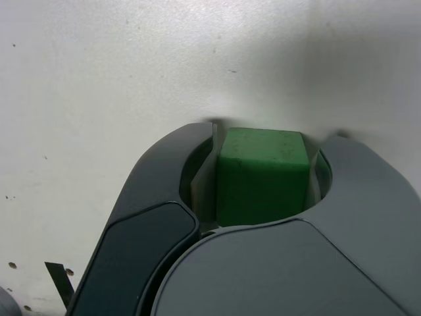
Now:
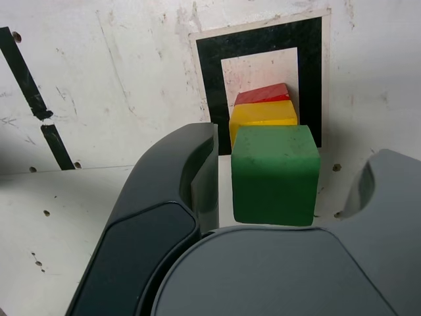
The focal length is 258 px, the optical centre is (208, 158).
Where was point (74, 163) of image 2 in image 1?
out of view
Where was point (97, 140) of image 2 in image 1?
out of view
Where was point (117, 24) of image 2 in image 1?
hidden
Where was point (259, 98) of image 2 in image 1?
moved
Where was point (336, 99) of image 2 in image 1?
out of view
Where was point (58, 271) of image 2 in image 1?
out of view
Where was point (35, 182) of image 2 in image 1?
out of view
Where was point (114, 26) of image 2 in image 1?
hidden
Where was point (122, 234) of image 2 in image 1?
on the gripper
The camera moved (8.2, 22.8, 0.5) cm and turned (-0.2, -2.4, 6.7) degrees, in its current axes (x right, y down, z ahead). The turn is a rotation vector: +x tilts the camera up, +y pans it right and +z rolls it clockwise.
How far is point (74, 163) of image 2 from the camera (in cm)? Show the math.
In image 1: out of view, so can't triangulate
Estimated depth ≈ 29.2 cm
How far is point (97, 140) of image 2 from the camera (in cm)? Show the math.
In image 1: out of view, so can't triangulate
Estimated depth ≈ 27.2 cm
